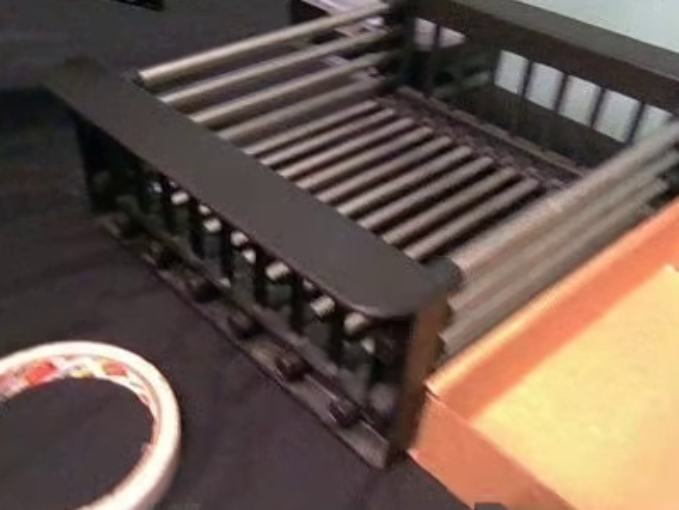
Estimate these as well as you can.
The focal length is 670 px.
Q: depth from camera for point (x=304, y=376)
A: 27.0 cm
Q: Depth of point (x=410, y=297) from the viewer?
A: 19.0 cm
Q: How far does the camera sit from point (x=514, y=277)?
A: 25.9 cm
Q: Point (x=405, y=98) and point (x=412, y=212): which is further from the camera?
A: point (x=405, y=98)
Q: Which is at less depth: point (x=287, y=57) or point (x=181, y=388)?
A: point (x=181, y=388)
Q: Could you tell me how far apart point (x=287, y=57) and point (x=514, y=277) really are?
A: 20.7 cm
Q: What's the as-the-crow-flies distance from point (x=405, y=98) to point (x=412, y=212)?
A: 12.9 cm
